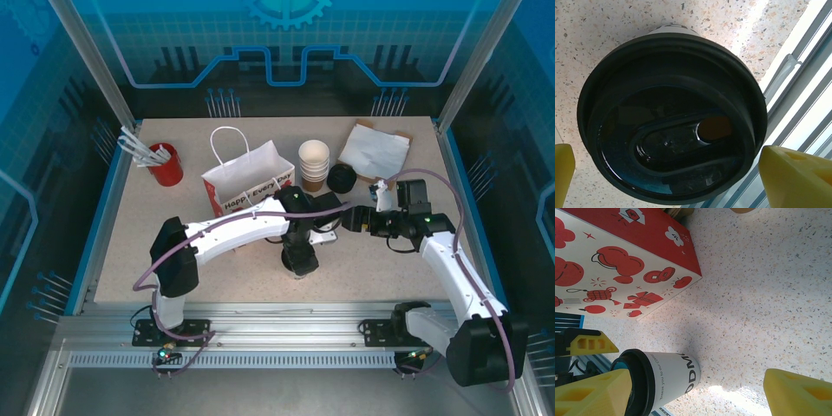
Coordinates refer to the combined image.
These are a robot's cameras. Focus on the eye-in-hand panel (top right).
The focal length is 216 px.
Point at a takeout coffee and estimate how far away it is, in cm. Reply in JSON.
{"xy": [671, 121], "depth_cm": 8.7}
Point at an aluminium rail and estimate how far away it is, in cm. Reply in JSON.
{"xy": [811, 71], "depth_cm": 20.4}
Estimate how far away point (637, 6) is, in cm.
18.6
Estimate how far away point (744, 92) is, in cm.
9.1
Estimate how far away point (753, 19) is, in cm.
18.5
